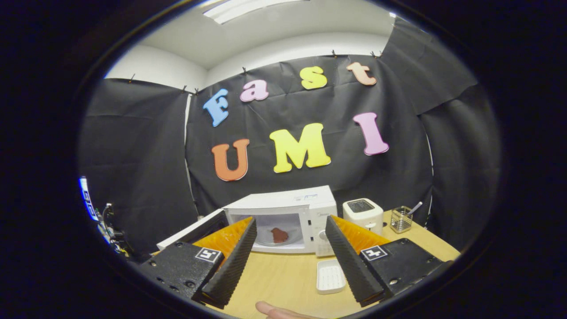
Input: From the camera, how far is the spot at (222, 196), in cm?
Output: 97.2 centimeters
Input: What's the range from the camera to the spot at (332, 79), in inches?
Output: 34.8 inches
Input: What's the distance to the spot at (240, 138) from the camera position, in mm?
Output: 977 millimeters
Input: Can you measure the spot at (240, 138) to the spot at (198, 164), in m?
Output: 0.466 meters
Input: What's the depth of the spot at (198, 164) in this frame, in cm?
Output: 103.5 centimeters
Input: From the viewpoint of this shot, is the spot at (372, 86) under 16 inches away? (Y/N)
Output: N
